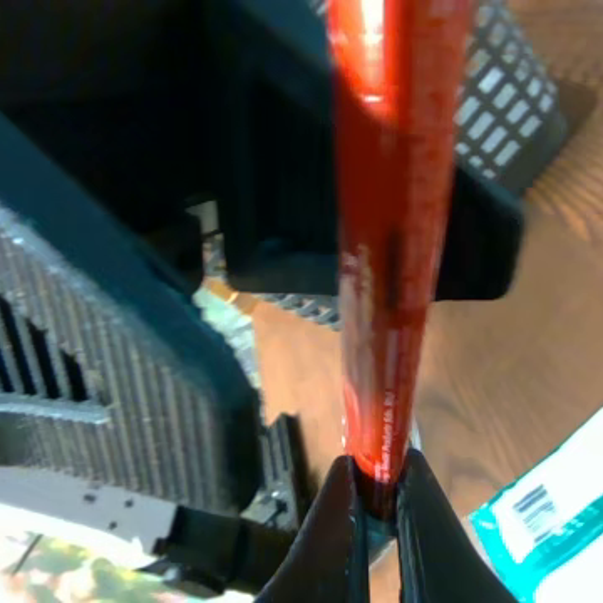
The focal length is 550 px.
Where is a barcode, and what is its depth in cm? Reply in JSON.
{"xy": [533, 508], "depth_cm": 37.3}
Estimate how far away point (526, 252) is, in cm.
52.9
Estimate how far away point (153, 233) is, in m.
0.11
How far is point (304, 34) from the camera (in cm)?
9.5
